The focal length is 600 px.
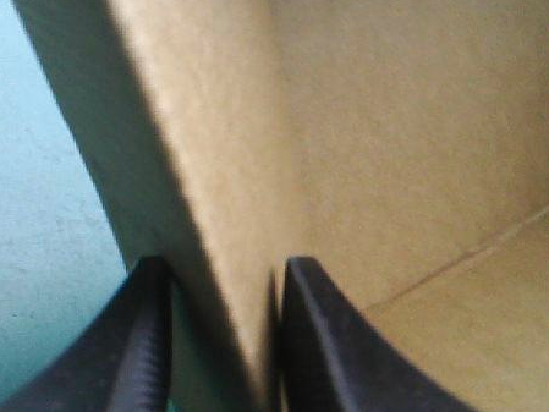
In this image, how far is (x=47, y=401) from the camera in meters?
0.07

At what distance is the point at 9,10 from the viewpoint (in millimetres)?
431

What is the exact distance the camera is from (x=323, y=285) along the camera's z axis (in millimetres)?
105

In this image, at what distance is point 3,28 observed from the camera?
1.389ft

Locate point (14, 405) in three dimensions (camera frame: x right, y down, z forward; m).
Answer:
(-0.030, 0.023, 0.070)

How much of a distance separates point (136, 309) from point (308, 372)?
2.8 cm

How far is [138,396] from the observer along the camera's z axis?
0.269ft

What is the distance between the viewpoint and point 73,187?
402 millimetres

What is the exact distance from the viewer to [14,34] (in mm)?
426

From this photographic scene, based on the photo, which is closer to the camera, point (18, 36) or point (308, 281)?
point (308, 281)

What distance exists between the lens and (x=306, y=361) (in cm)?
9.8

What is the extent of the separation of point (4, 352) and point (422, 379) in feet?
1.06

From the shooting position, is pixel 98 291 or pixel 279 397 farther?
pixel 98 291

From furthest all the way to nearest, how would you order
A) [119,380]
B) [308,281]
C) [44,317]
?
[44,317] > [308,281] > [119,380]

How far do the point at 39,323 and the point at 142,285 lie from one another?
11.39 inches

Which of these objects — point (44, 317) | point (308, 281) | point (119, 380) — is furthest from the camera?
point (44, 317)

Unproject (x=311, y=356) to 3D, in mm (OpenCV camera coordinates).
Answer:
(5, 22, 95)

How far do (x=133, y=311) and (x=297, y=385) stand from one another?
32 millimetres

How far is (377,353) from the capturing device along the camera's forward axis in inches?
3.40

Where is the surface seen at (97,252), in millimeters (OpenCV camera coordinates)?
(-116, 30, 393)

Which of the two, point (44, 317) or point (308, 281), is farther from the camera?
point (44, 317)

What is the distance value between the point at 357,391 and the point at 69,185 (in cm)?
35.9

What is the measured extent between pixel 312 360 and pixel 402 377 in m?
0.02
